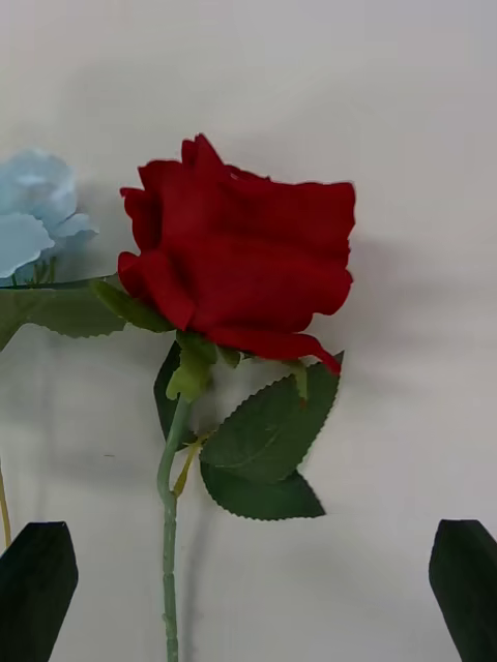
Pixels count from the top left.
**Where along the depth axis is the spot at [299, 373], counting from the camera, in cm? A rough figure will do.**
16 cm

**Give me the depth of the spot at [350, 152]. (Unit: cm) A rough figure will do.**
16 cm

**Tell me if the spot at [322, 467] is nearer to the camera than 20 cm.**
yes

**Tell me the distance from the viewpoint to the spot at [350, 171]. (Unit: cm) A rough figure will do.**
16 cm

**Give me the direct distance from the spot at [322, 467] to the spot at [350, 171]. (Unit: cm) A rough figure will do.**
12 cm

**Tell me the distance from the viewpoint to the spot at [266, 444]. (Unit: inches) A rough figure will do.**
7 in

